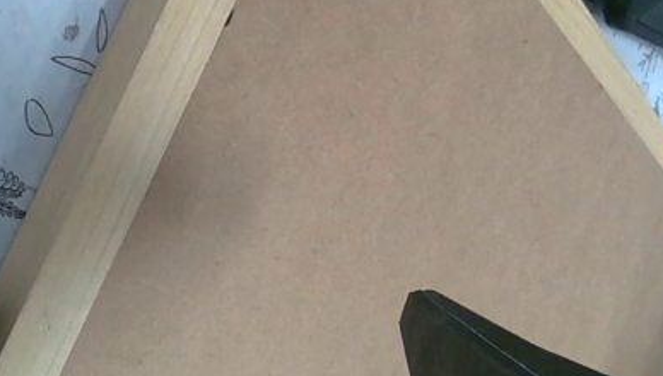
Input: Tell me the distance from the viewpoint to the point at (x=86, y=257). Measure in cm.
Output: It's roughly 15.3 centimetres from the lens.
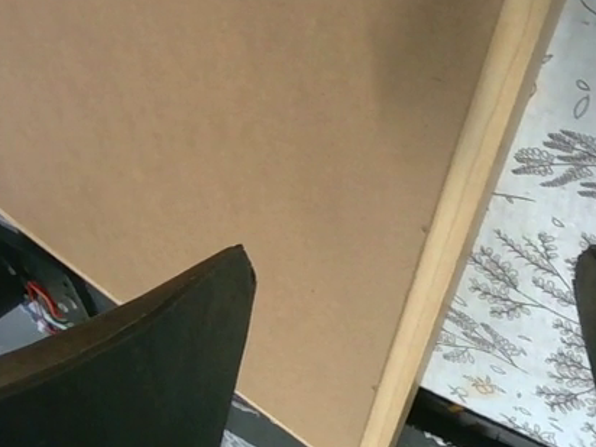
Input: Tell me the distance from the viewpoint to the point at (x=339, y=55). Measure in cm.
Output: It's roughly 19.5 centimetres from the lens.
